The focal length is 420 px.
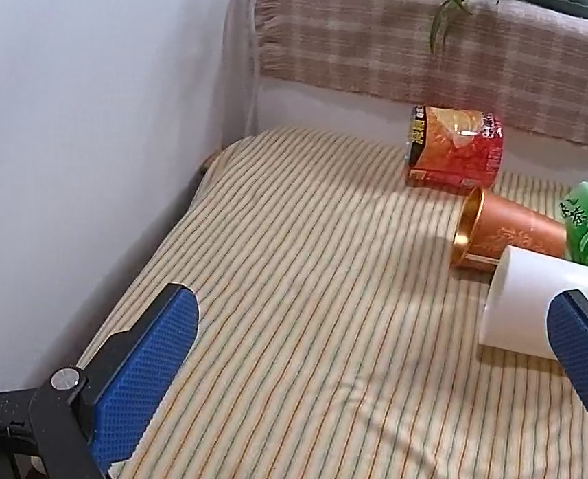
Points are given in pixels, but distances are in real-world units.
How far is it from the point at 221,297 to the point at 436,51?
32.8cm

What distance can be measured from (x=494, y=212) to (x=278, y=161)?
0.826 feet

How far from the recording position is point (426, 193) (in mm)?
424

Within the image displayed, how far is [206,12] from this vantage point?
0.406m

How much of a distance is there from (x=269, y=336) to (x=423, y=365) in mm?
110

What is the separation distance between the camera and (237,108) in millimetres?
523

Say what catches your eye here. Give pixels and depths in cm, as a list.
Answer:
- striped cloth [333, 389]: 26.6 cm

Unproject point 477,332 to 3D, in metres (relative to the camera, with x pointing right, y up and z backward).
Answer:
(0.135, -0.075, -0.294)

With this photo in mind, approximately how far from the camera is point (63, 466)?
0.183 ft

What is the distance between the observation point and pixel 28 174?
0.896ft

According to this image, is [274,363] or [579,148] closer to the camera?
[274,363]

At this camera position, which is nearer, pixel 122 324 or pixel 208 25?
pixel 122 324

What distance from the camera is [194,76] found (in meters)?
0.434

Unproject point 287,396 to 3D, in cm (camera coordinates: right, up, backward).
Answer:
(-0.7, -10.3, -26.3)

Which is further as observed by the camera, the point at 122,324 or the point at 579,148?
the point at 579,148

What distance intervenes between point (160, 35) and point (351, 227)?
25.9 centimetres

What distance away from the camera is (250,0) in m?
0.437

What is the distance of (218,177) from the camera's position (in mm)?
462
